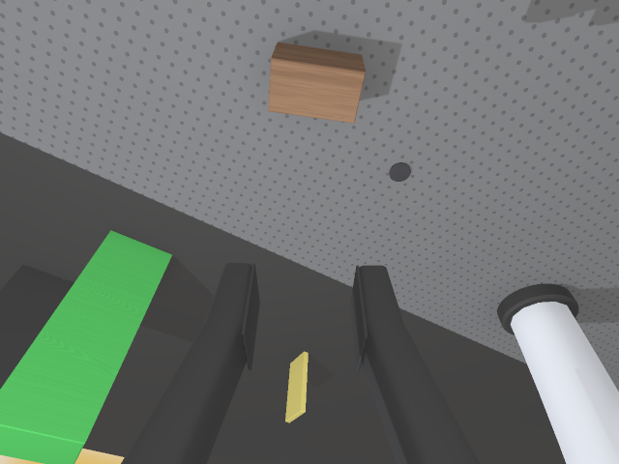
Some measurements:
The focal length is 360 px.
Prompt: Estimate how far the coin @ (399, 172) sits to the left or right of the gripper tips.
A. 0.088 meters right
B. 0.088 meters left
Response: A. 0.088 meters right

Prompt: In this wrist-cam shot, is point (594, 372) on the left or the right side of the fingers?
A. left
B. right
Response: B. right

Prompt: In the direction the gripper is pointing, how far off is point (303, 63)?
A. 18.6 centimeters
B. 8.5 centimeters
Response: A. 18.6 centimeters

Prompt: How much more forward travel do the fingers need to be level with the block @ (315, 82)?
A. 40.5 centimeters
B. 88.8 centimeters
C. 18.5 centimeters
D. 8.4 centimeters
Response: C. 18.5 centimeters

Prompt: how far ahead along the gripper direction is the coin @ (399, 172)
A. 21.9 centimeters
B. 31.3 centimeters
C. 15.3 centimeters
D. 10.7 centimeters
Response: A. 21.9 centimeters

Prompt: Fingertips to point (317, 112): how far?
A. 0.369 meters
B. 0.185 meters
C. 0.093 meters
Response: B. 0.185 meters

